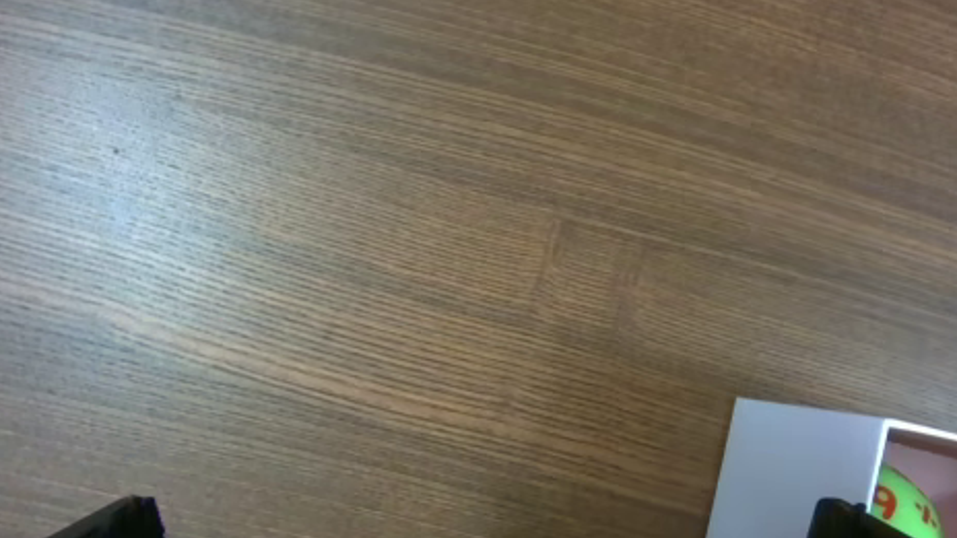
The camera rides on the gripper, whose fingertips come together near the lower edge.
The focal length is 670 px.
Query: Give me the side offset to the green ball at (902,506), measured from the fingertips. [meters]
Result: Around 0.138 m to the right.
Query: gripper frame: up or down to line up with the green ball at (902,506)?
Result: It's down.
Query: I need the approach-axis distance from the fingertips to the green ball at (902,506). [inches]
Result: About 3.8 in.
